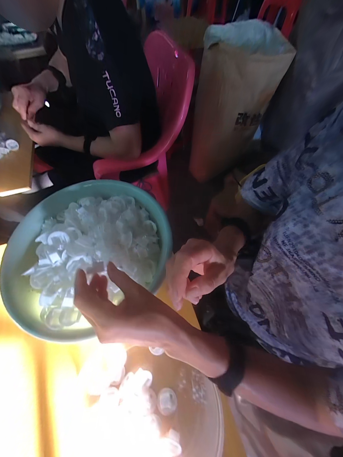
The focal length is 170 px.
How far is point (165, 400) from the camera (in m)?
0.270
